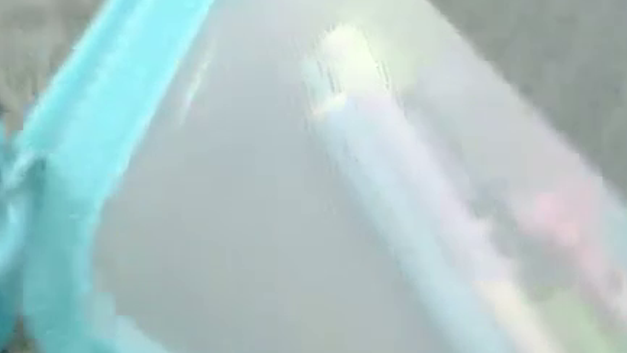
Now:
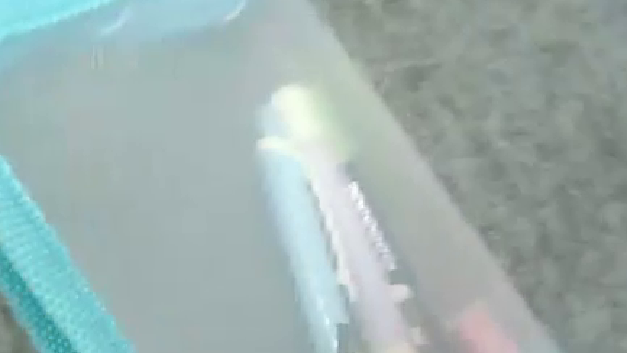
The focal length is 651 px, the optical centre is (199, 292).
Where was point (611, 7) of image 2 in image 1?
out of view
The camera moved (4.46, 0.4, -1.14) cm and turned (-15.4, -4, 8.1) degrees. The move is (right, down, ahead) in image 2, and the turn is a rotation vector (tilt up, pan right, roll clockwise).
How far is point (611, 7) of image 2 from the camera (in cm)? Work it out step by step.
Same point in image 1: out of view, so can't triangulate
Estimated depth ≈ 24.3 cm
